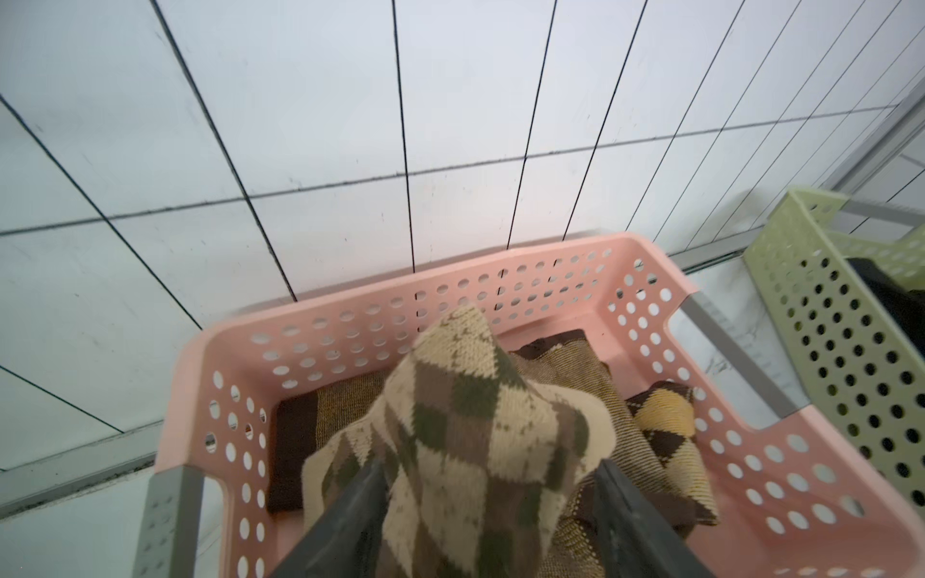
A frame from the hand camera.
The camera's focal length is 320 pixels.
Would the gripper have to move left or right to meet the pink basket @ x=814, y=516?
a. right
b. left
a
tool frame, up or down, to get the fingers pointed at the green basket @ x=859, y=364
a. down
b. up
a
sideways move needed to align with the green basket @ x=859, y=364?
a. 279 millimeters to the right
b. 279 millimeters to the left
a
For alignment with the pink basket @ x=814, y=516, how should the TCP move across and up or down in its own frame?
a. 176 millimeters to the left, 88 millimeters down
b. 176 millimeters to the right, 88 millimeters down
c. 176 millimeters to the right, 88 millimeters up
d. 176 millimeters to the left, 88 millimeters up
b
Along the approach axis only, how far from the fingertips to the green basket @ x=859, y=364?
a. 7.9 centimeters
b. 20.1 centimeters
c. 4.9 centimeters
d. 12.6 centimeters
d
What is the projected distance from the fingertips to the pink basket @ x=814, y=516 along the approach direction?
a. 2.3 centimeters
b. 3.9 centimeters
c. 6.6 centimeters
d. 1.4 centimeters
b
